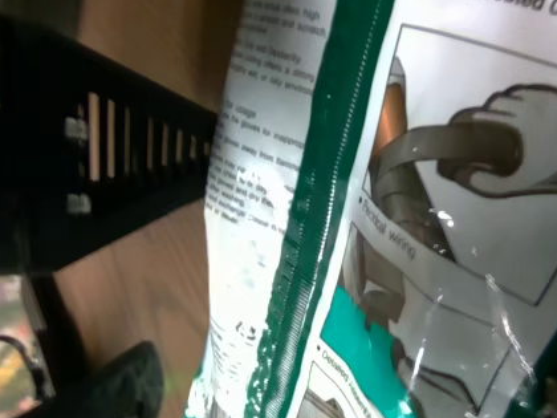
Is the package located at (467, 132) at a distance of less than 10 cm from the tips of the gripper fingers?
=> yes
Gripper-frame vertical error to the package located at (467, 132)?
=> up by 5.1 cm
